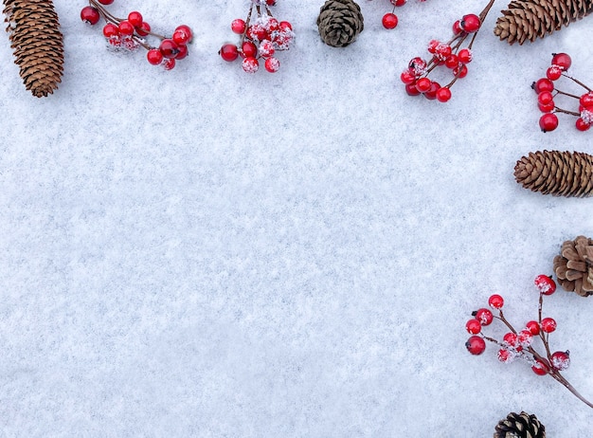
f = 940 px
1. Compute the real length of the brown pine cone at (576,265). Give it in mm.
Approximately 43mm.
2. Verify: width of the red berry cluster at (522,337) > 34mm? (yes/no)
Yes.
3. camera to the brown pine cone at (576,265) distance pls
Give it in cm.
Its depth is about 73.3cm.
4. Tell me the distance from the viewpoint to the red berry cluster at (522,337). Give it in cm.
Around 73.2cm.
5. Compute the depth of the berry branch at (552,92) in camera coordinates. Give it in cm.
About 76.7cm from the camera.
